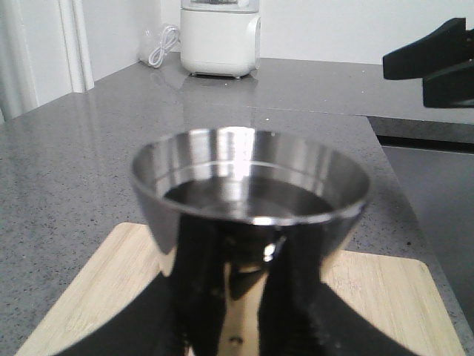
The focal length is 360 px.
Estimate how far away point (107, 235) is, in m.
0.353
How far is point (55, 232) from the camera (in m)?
0.354
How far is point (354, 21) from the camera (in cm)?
116.4
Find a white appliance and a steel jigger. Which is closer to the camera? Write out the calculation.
White appliance: at (220, 37), depth ≈ 89.1 cm
Steel jigger: at (250, 189), depth ≈ 12.8 cm
Comparison: 12.8 < 89.1
Closer: steel jigger
